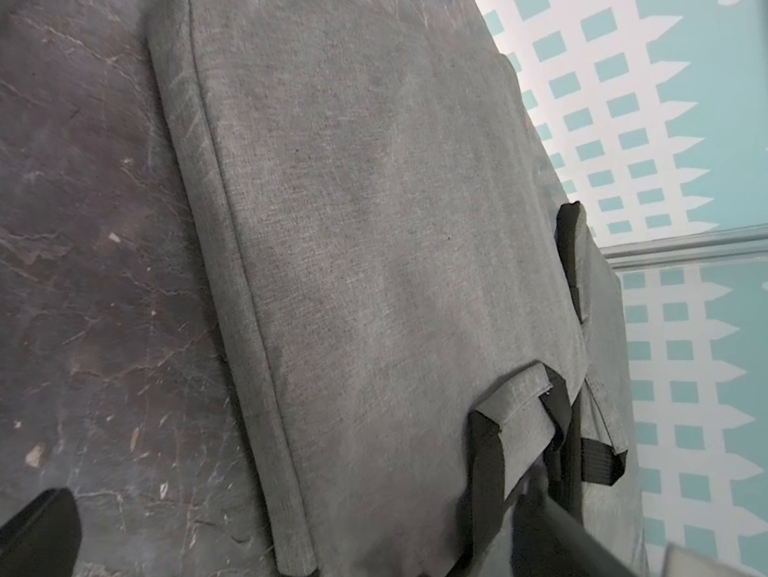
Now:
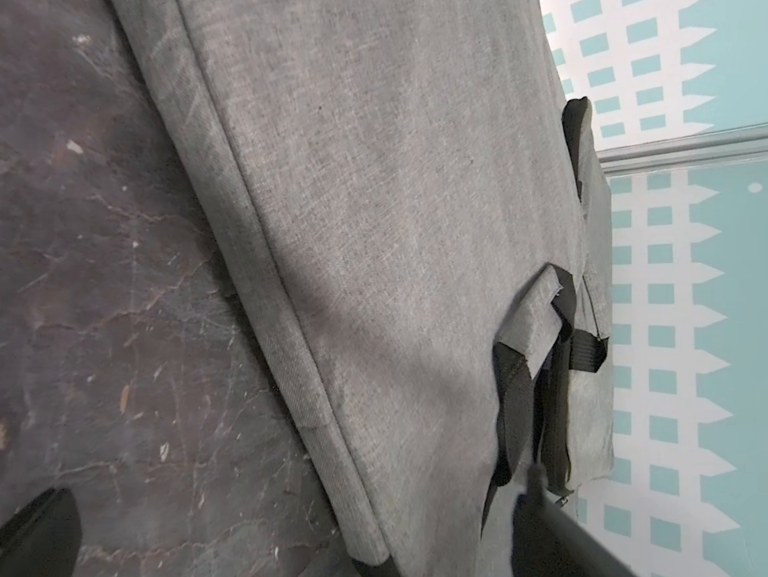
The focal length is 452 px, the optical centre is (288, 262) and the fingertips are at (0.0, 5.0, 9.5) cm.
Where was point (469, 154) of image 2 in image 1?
[446, 231]
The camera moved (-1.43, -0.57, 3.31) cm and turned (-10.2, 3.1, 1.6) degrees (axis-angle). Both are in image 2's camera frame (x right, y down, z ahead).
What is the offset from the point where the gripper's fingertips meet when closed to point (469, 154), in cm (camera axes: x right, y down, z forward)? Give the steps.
Match in image 1: (446, 231)
Lens distortion: small
Corrected for the turn = (446, 231) rotated by (10.2, -3.1, -1.6) degrees = (421, 145)
Shift in x = 421 - 469 = -48 px
Pixels from centre = 421 - 288 = 133 px
Depth = (focal length · move right - pixels from centre · move ahead) / shift = (452 · (-1.43) - 133 · 3.31) / (-48) = (-646.36 - 440.23) / (-48) = -1086.59 / (-48) = 22.6 cm
Right of the camera ≈ 9.1 cm
Down from the camera ≈ -5.1 cm
Offset = (right, down, depth) - fingertips = (9.1, -5.1, 22.6) - (0.0, 5.0, 9.5) = (9.1, -10.1, 13.1) cm
Would the fingertips close on that exact spot? no
